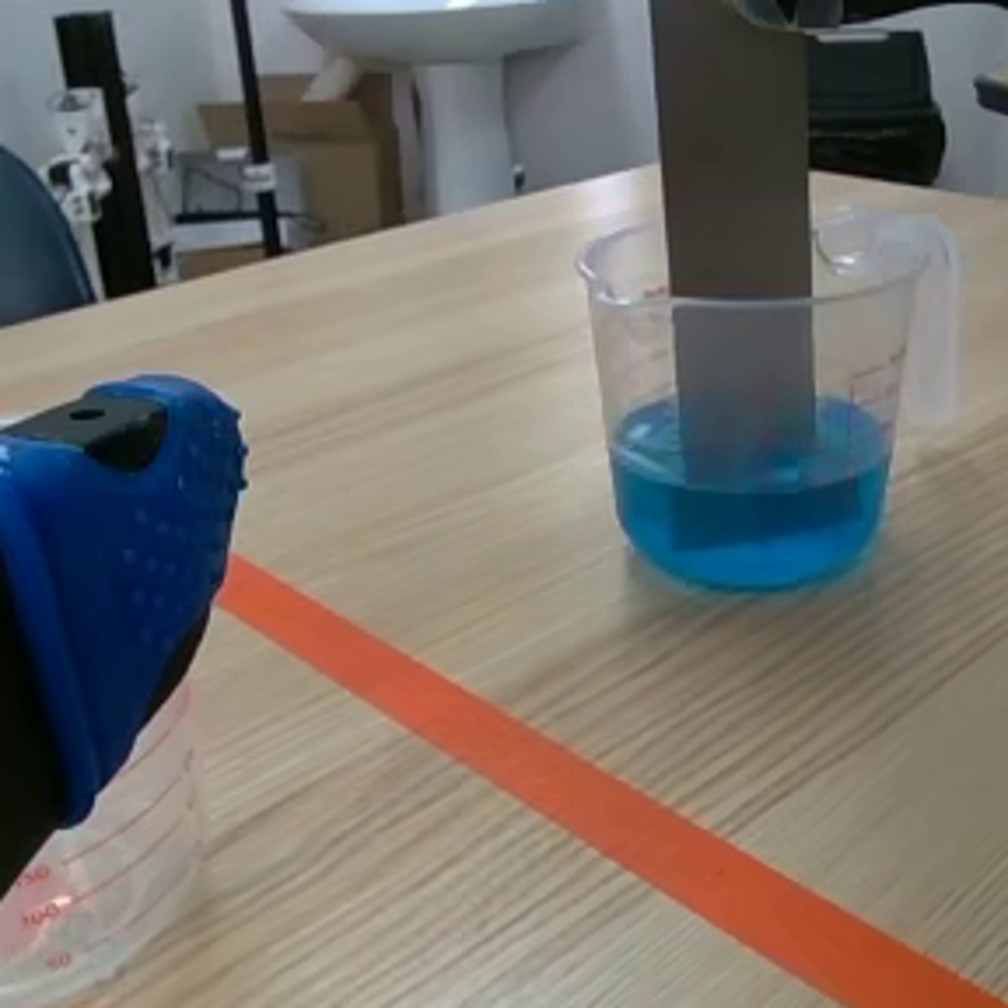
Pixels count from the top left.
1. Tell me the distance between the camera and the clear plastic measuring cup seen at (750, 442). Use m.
0.352 metres
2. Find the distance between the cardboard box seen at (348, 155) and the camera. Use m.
2.556 metres
